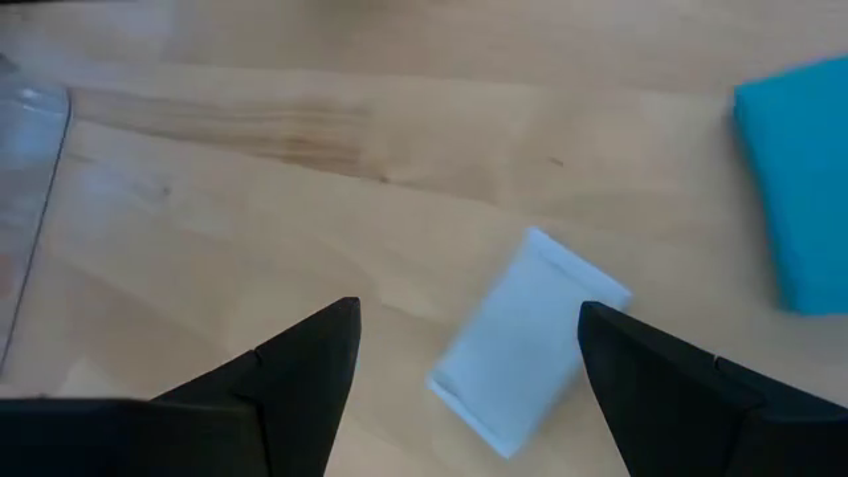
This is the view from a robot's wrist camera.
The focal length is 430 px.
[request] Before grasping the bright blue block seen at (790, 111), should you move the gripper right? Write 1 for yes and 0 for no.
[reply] 1
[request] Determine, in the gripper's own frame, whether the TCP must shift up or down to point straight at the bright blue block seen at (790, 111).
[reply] up
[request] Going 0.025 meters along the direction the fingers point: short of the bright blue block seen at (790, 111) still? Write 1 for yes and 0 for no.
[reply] 0
